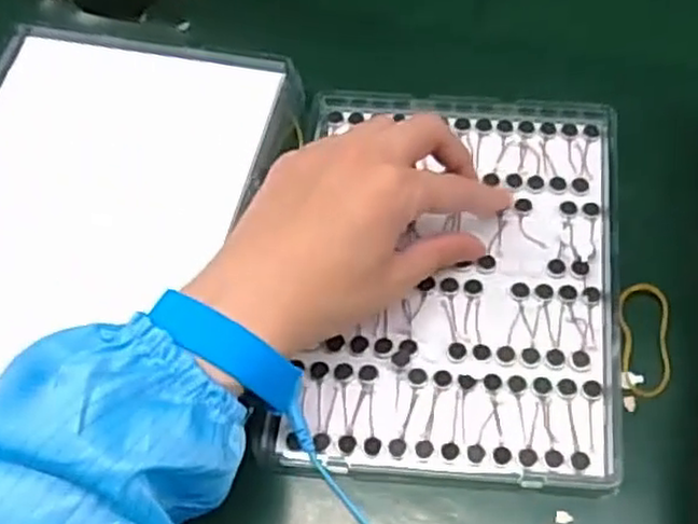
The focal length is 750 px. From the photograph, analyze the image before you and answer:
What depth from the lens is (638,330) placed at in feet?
1.171

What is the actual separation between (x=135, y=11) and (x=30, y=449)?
31.1 centimetres

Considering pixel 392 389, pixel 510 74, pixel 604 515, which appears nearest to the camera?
pixel 604 515

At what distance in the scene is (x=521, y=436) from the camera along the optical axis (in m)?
0.332

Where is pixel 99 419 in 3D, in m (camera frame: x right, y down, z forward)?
(-0.085, 0.056, 0.266)

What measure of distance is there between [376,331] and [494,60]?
0.289 meters

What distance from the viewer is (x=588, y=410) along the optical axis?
1.101 ft

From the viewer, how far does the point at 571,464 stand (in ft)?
1.057

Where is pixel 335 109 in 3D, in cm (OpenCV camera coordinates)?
(-0.6, -8.4, 43.8)

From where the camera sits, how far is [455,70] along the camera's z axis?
0.574m

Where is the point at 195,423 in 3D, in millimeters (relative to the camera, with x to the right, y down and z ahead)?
(-56, 60, 279)

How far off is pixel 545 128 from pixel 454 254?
0.107 meters

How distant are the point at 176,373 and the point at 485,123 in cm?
22.8

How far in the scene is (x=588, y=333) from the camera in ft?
1.157

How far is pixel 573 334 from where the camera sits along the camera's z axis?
0.354 meters

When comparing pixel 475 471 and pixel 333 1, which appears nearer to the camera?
pixel 475 471

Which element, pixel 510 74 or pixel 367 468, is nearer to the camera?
pixel 367 468

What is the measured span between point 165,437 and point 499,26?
1.373 ft

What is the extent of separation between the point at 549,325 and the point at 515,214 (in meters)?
0.066

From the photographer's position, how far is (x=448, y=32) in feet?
1.882

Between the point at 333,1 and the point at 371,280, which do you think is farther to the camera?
the point at 333,1

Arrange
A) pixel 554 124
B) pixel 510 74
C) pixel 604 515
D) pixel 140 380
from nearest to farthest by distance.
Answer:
pixel 140 380 < pixel 604 515 < pixel 554 124 < pixel 510 74

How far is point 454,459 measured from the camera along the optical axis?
33.0 cm
